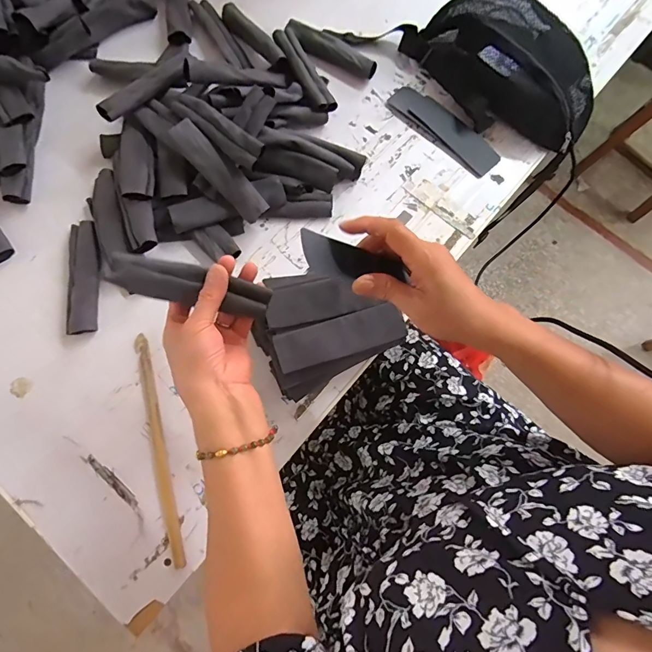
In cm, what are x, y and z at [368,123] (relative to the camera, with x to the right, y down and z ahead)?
(6.4, -30.4, 60.5)

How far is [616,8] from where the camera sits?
27.16 inches

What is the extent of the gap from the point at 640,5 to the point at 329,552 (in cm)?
100.6

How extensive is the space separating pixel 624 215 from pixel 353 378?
152.5 centimetres

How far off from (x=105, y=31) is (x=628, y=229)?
5.518ft

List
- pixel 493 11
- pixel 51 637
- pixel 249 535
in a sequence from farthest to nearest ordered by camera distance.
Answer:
pixel 51 637
pixel 493 11
pixel 249 535

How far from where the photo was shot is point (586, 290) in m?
1.41

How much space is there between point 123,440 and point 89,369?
98mm

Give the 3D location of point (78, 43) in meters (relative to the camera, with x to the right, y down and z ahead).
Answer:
(-0.362, -0.414, 0.591)

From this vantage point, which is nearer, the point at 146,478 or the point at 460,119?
the point at 146,478

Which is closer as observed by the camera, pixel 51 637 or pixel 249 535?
pixel 249 535

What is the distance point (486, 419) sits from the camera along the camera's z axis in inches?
21.88

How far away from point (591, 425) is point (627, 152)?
1414 mm

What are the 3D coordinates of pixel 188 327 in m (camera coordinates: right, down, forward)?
(-0.116, 0.002, 0.339)

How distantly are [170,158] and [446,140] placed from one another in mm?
391

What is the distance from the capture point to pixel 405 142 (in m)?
0.60

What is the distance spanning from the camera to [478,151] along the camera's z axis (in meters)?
0.59

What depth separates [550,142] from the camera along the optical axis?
0.60m

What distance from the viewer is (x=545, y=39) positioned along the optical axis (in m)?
0.56

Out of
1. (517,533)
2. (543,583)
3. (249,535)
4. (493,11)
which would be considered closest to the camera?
(543,583)

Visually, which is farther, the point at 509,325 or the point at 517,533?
the point at 509,325

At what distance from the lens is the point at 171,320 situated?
382 mm

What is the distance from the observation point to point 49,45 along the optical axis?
1.881ft
